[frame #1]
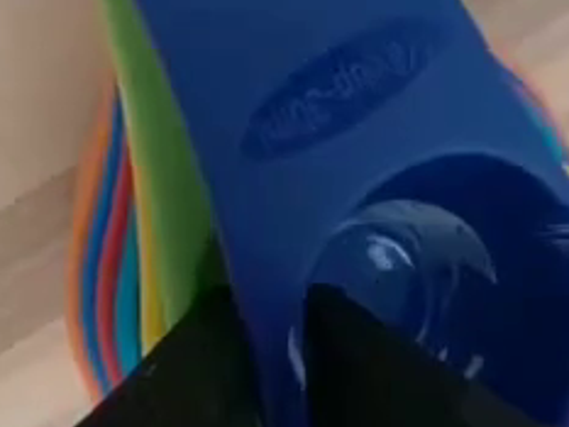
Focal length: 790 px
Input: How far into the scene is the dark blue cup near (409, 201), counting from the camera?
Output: About 11 cm
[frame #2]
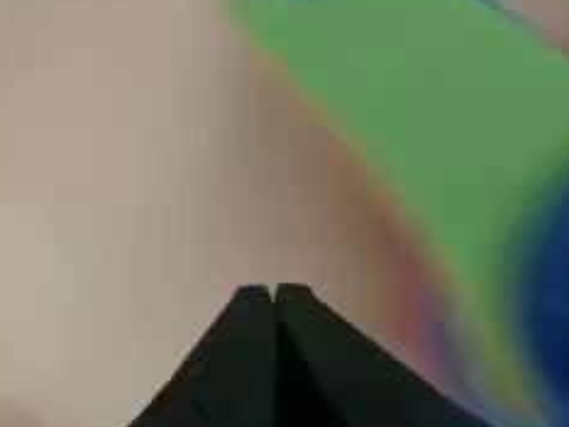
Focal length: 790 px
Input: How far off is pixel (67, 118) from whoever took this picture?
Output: About 21 cm
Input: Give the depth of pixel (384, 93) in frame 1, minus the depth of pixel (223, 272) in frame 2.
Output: -12 cm
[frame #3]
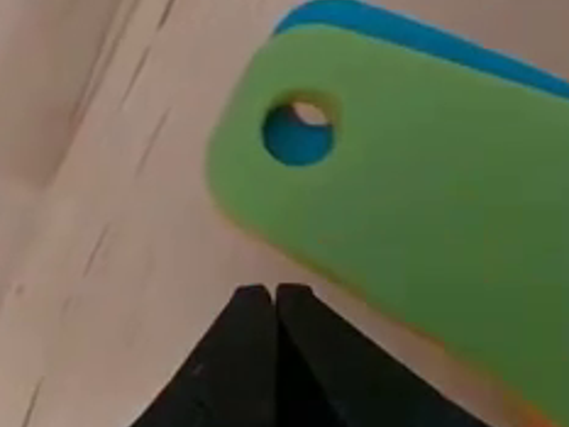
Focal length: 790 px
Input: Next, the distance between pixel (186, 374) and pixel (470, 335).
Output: About 4 cm
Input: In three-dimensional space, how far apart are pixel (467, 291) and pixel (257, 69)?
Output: About 4 cm
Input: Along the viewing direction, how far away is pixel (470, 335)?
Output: About 10 cm
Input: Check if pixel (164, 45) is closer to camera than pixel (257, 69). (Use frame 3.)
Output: No
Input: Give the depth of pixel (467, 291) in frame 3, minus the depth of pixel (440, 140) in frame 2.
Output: -4 cm
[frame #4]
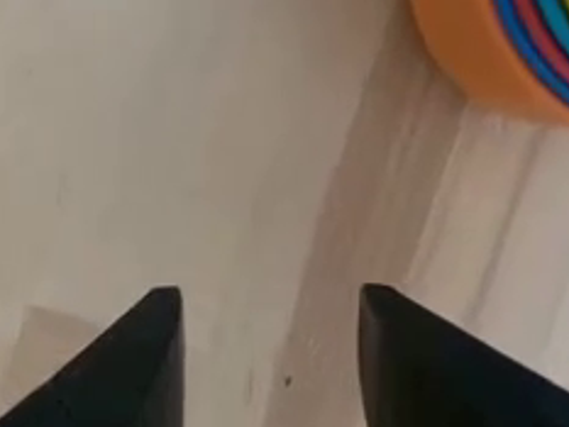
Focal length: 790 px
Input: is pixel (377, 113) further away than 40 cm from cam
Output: No
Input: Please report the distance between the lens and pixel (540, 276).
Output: About 23 cm
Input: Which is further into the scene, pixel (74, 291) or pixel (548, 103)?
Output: Pixel (74, 291)
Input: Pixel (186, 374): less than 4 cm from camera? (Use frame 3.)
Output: No
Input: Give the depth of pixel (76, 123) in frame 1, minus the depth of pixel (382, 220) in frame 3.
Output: 6 cm
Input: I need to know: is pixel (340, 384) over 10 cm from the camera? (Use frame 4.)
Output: Yes
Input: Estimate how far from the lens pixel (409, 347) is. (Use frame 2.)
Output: About 22 cm
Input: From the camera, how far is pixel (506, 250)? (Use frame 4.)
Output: About 22 cm
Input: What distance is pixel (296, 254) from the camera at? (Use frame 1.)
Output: About 10 cm
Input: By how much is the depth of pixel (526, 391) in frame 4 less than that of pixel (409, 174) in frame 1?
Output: 3 cm
